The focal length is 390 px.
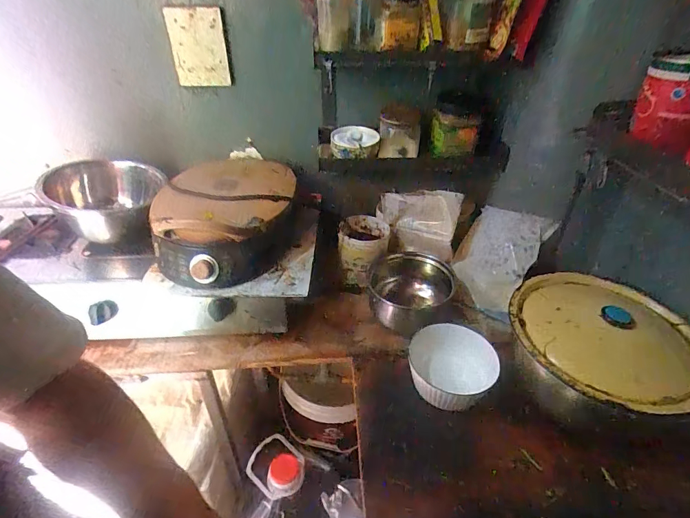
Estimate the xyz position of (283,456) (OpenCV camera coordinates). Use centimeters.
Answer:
(-14.6, 46.6, 92.3)

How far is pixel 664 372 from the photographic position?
508 millimetres

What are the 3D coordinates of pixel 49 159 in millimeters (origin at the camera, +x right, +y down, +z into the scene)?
(-714, -241, 944)

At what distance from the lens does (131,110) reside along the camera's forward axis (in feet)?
2.939

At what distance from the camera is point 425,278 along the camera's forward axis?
834 millimetres

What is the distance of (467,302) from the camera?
797mm

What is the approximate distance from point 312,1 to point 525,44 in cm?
35.5

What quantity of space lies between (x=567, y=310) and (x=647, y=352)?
4.29 inches

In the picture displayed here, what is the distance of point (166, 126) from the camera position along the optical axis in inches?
35.07

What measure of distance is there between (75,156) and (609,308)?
1.156 m

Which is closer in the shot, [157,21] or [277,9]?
[277,9]

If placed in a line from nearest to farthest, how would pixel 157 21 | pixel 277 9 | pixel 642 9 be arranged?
pixel 642 9 < pixel 277 9 < pixel 157 21

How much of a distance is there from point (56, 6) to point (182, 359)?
30.20 inches

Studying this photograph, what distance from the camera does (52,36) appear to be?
836 millimetres

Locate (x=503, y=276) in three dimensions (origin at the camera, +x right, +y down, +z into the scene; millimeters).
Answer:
(330, 36, 811)

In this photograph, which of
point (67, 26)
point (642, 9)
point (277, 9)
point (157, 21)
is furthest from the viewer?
point (67, 26)

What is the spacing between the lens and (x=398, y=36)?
24.90 inches

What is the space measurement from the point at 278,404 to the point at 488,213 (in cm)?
72.6

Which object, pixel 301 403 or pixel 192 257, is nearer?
pixel 192 257

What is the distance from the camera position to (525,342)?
56.1 centimetres

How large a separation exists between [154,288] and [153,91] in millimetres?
446

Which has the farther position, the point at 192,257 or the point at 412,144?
the point at 412,144

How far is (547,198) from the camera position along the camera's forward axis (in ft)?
2.719
